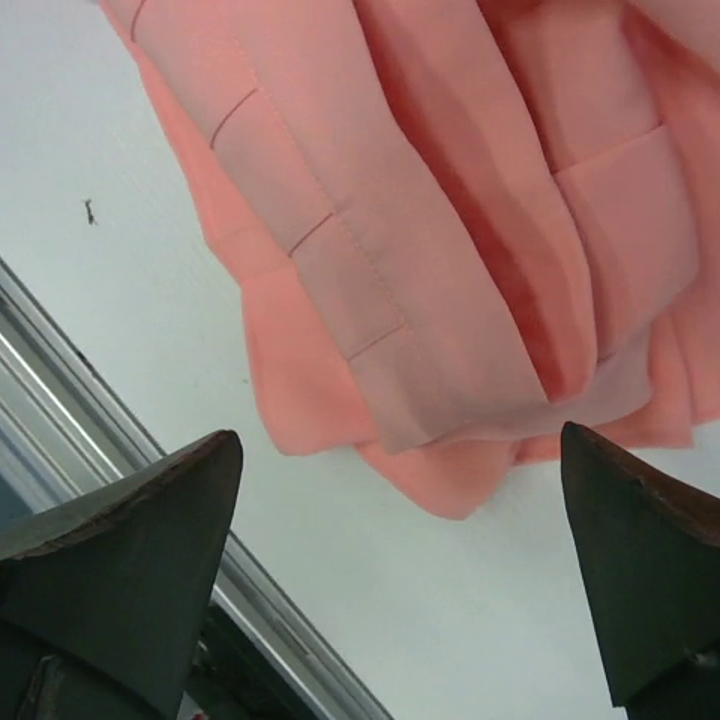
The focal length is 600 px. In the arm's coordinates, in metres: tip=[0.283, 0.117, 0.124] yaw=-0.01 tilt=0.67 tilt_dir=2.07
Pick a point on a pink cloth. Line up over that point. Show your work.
Pink cloth: pixel (498, 221)
Going straight down, the gripper lands at: (496, 342)
Offset right in the image ~ 0.012 m
Offset up in the image ~ 0.051 m
Image right, in the arm's axes = (cos(yaw), sin(yaw)) = (cos(-0.01), sin(-0.01)) = (1.000, -0.010)
Image up, in the arm's axes = (-sin(yaw), cos(yaw)) = (0.010, 1.000)
Move = offset right * image right + offset up * image up = 0.012 * (1.000, -0.010) + 0.051 * (0.010, 1.000) = (0.013, 0.051) m
Goal = tip + move = (0.283, 0.117) + (0.013, 0.051) = (0.296, 0.168) m
Distance to move = sqrt(0.013**2 + 0.051**2) = 0.053 m
Already lined up (within 0.02 m)? 0.053 >= 0.02, so no
